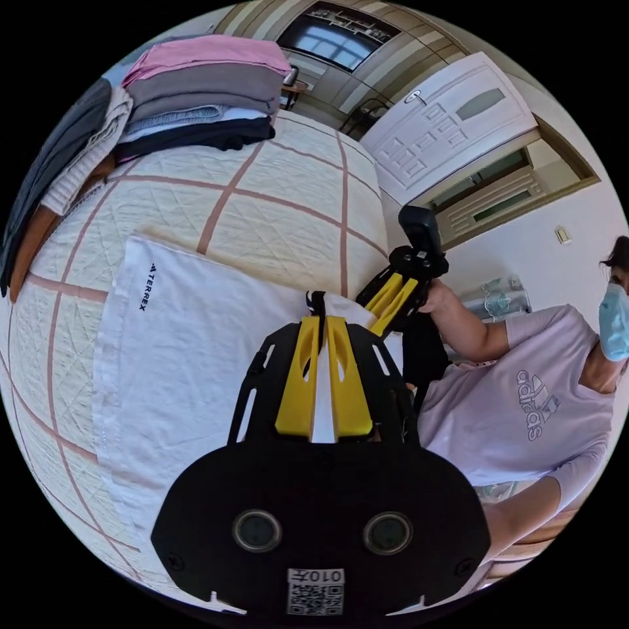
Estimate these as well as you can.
Q1. what is distance of the spot at (337,187) to the camera
(A) 0.293 metres
(B) 0.534 metres
A1. (A)

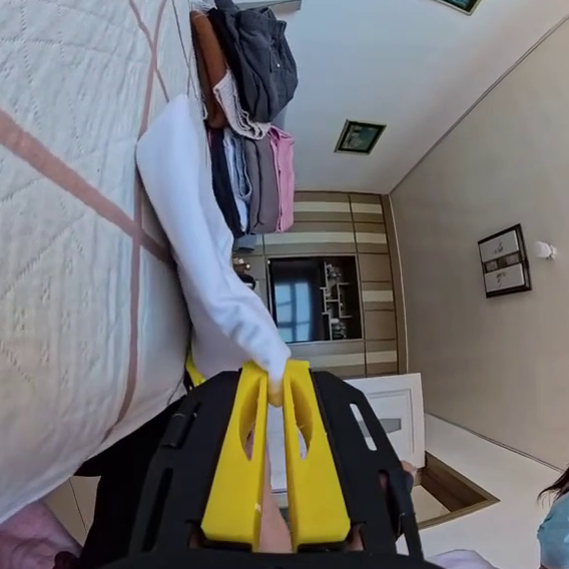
Q2. what is distance of the spot at (413,204) to the camera
(A) 3.308 metres
(B) 1.611 metres
(C) 13.935 metres
(D) 6.789 metres
A2. (A)

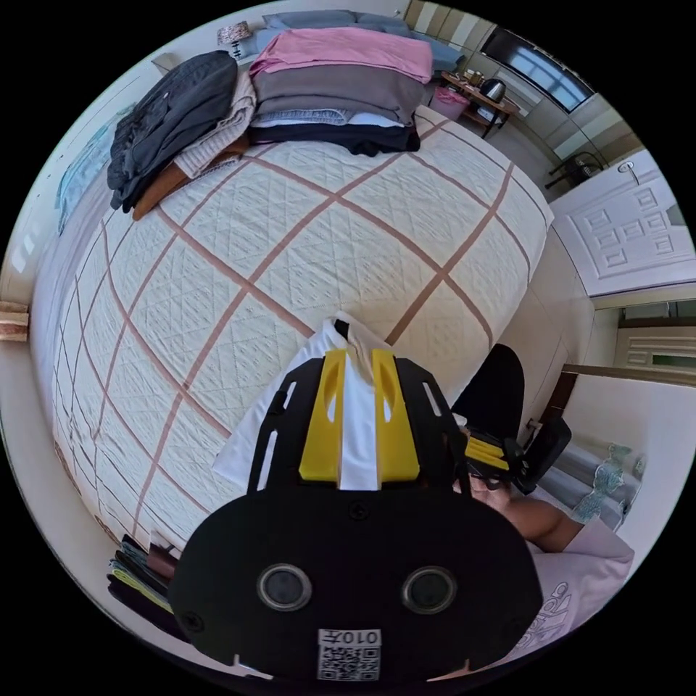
Q3. what is distance of the spot at (444,243) to the camera
(A) 0.114 metres
(B) 0.025 metres
(C) 0.054 metres
(D) 0.243 metres
A3. (D)

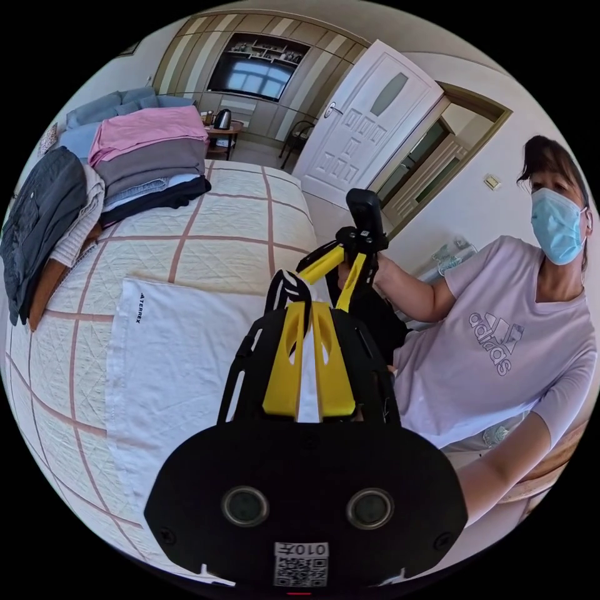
Q4. what is distance of the spot at (341,365) to the camera
(A) 0.204 metres
(B) 0.048 metres
(C) 0.126 metres
(D) 0.077 metres
A4. (D)

